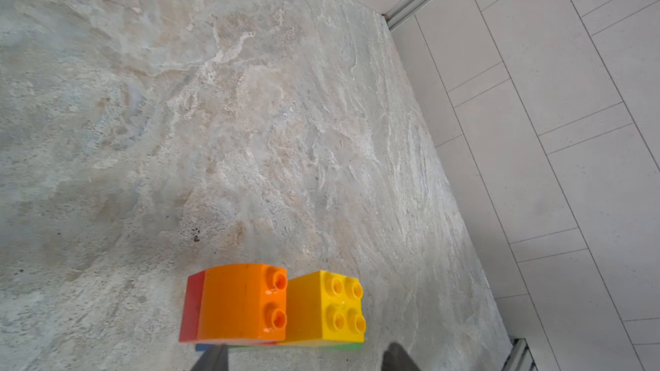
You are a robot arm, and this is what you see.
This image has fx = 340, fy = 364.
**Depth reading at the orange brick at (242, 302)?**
approximately 15.3 centimeters

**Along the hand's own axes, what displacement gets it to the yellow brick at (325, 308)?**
1.1 centimeters right, 4.7 centimeters down, 5.7 centimeters forward

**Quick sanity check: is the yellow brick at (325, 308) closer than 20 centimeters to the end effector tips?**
yes

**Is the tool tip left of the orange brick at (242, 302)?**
no

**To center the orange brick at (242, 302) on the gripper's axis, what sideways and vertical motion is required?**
2.8 centimeters left, 3.3 centimeters down

